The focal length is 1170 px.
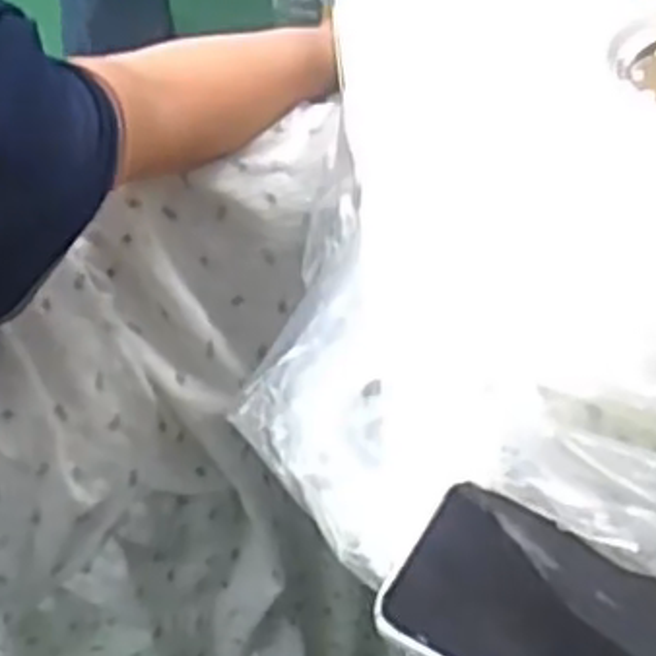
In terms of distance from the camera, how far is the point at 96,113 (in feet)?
1.740

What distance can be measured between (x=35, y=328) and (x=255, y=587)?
293mm

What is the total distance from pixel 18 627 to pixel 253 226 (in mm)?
292

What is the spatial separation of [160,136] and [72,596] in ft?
0.980

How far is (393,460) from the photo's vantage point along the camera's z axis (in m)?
0.497

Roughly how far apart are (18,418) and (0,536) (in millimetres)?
71

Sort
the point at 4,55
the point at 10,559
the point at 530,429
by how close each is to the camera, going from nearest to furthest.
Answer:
1. the point at 4,55
2. the point at 530,429
3. the point at 10,559

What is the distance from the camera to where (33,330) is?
0.675 metres

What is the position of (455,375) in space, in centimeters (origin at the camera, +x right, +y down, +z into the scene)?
(5.7, 2.1, 52.4)

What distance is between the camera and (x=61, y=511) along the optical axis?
0.690 m

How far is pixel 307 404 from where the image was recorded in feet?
1.711

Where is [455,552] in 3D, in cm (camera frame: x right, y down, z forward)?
(5.2, 9.1, 47.4)

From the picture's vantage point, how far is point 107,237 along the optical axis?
2.355 ft

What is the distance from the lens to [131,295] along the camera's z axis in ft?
2.333

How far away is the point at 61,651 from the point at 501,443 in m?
0.426

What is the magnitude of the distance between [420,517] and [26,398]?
282 mm

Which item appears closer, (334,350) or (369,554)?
(369,554)

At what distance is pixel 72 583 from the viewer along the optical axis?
0.731 m

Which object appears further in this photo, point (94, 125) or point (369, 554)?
point (94, 125)

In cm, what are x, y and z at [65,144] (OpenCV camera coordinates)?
(-11.4, -7.9, 50.5)

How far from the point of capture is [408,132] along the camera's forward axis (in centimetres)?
59.0

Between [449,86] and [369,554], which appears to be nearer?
[369,554]

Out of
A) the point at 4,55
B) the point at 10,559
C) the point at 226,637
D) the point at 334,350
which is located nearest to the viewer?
the point at 4,55
